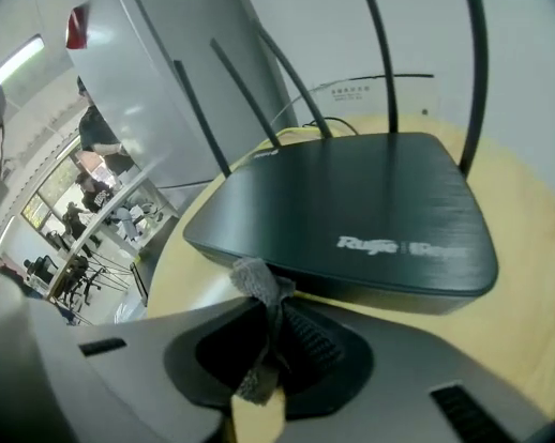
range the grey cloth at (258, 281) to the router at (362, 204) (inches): 3.4
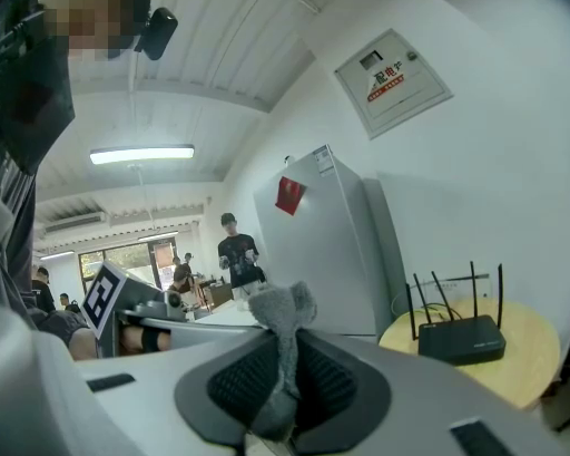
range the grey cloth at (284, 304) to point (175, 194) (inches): 171.9
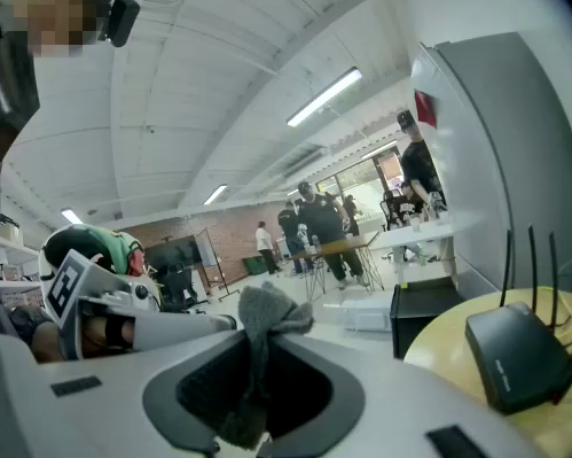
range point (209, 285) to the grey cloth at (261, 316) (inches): 175.4
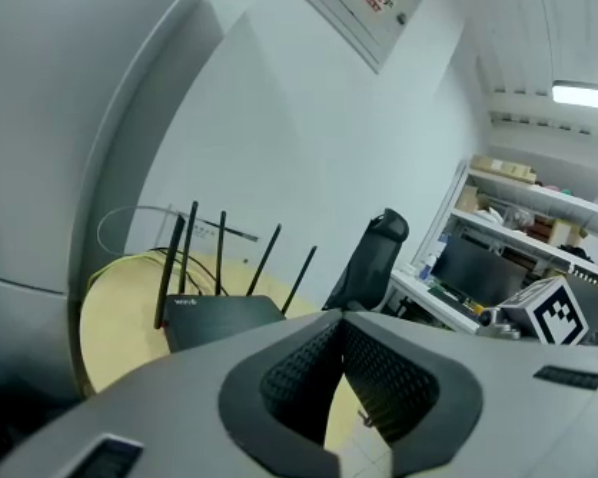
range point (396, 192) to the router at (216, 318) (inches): 53.0
